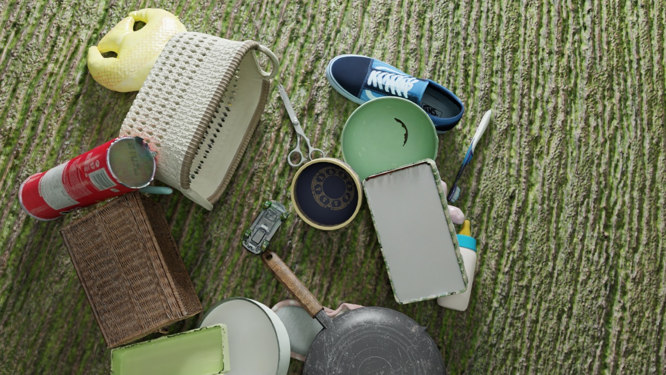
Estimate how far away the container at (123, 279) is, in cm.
67.9
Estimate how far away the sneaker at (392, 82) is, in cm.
79.1
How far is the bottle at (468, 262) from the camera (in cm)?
77.3
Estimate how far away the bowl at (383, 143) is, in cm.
77.0
